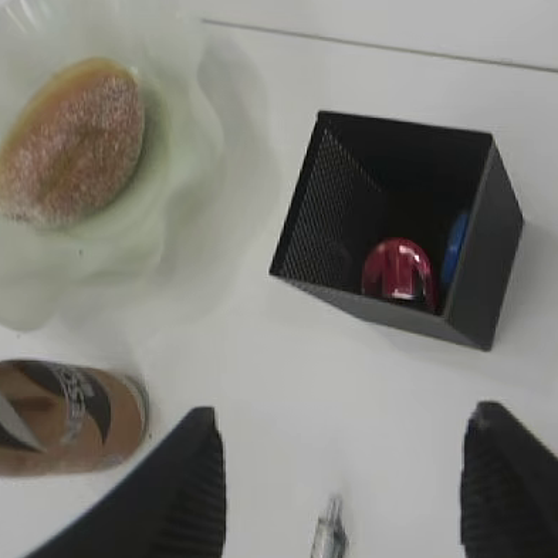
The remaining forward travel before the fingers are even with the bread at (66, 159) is 28.8 cm.
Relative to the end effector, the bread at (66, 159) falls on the left.
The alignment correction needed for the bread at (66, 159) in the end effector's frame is 14.7 cm left and 2.8 cm down.
